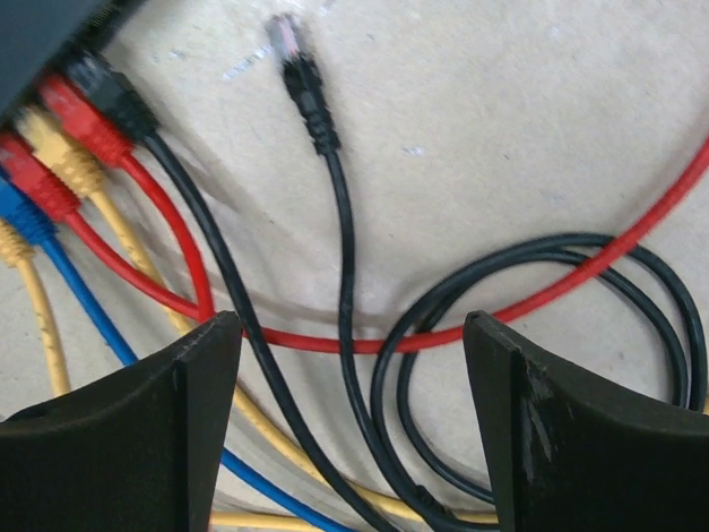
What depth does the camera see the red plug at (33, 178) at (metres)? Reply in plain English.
Along the camera's viewing axis, the red plug at (33, 178) is 0.174 metres out.
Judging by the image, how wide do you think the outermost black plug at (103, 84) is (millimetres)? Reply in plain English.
The outermost black plug at (103, 84) is approximately 14 millimetres in width.
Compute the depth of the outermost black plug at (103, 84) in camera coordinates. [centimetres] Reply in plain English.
In this image, the depth of the outermost black plug at (103, 84) is roughly 16.1 centimetres.
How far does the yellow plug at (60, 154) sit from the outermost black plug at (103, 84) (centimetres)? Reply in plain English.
As the crow flies, the outermost black plug at (103, 84) to the yellow plug at (60, 154) is 3.0 centimetres.
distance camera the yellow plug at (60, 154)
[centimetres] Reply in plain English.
From where the picture was taken, the yellow plug at (60, 154) is about 17.0 centimetres away.
